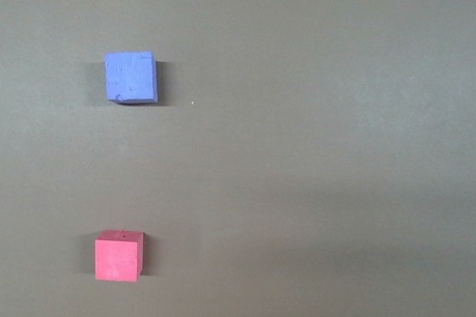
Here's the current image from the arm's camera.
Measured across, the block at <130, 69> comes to 0.06 m.
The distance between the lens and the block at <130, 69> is 0.52 m.
